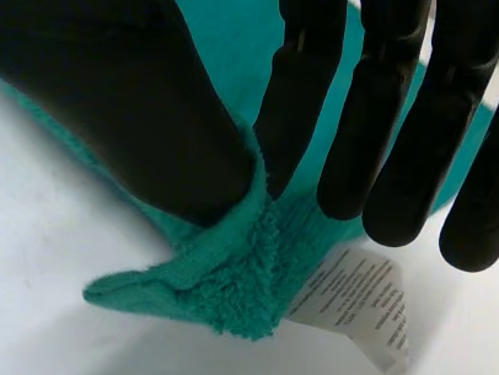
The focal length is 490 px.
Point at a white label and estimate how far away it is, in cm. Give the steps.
Pixel: (358, 304)
Edge pixels: (313, 275), (407, 328)
Apparent size = √((407 − 313)² + (328 − 275)²) = 108 px
True size ≈ 4.4 cm
Distance from the camera = focal length × true size / apparent size = 490 × 4.4 / 108 = 20.0 cm
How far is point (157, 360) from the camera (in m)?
0.144
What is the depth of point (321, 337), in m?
0.174
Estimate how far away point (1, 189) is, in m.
0.155
